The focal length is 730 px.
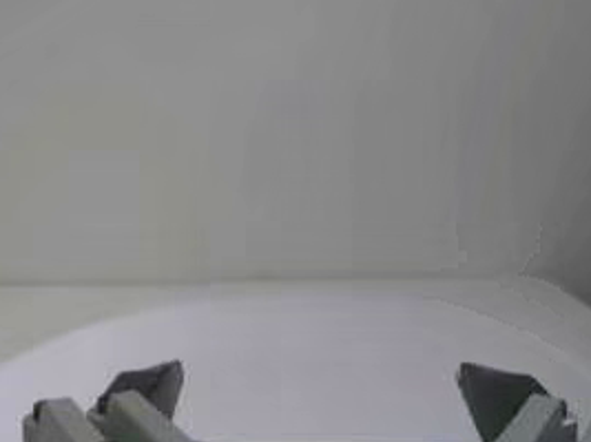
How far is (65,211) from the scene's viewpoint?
0.705 meters

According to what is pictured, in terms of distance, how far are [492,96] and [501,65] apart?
3.0 cm

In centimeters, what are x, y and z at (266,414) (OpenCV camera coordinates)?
(-1.6, 10.6, 40.0)

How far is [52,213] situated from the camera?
70.5cm

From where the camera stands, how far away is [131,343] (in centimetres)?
45.5

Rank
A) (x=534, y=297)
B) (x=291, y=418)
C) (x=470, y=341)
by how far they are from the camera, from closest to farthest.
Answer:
(x=291, y=418)
(x=470, y=341)
(x=534, y=297)

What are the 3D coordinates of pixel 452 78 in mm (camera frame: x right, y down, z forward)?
(148, -134, 681)

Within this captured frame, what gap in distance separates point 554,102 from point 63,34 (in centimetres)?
46.8

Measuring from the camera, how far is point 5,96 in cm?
68.5

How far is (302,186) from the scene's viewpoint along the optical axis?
70.0cm

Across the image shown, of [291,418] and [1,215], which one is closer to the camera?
[291,418]

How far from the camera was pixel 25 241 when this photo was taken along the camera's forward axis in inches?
27.95

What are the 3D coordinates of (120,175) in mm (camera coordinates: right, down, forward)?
(-169, -44, 699)

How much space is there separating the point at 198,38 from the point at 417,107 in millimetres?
216

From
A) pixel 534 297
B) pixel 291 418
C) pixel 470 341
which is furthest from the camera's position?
pixel 534 297

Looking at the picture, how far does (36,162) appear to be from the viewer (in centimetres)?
69.6

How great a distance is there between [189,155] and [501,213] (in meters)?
0.307

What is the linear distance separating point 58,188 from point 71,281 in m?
0.093

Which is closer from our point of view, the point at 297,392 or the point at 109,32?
the point at 297,392

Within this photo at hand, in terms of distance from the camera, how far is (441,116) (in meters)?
0.687

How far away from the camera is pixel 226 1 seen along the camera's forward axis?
66.9 cm

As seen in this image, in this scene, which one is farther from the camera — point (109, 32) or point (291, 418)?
point (109, 32)

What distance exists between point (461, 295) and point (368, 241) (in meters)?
0.106
